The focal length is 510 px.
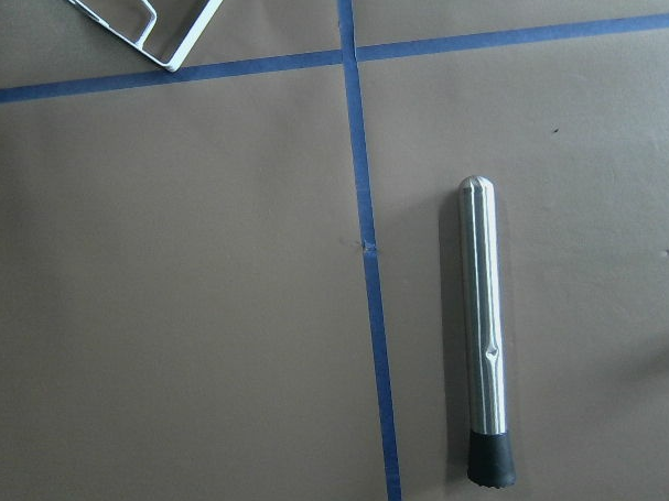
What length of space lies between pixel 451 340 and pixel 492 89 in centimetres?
17.7

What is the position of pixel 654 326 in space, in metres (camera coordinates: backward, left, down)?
(-0.362, -0.225, 0.054)

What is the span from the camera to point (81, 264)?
0.363 meters

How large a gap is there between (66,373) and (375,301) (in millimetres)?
228

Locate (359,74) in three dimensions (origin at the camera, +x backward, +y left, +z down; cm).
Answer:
(-35.5, -1.8, -12.2)

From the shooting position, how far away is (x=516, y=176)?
1.171ft

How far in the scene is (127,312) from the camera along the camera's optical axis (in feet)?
1.197

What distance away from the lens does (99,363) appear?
1.203 feet

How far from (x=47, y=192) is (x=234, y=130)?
139 mm

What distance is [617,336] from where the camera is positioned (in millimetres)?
362

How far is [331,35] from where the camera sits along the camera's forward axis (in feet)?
1.160

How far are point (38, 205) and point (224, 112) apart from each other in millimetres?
148

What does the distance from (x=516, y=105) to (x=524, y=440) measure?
0.237 m

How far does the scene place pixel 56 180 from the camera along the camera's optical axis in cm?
36.0

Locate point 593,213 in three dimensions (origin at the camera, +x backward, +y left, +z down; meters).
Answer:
(-0.358, -0.180, -0.026)

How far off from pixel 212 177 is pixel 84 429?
205mm

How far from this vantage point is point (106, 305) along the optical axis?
1.196 ft

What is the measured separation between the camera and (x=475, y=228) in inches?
13.59

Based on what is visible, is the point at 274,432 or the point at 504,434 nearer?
the point at 504,434
